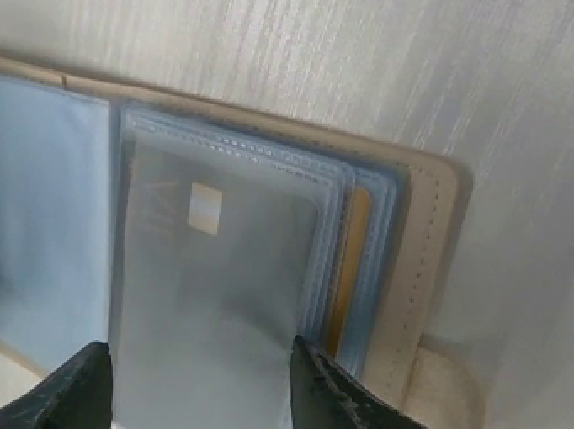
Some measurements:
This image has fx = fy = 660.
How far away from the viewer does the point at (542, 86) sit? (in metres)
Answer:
About 0.123 m
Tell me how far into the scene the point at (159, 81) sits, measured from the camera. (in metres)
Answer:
About 0.162 m
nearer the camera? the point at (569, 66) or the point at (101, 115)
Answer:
The point at (569, 66)
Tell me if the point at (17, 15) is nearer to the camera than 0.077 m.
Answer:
No
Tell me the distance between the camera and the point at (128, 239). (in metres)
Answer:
About 0.171 m
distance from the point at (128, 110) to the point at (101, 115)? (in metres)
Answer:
About 0.008 m
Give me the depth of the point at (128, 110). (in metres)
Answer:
About 0.162 m
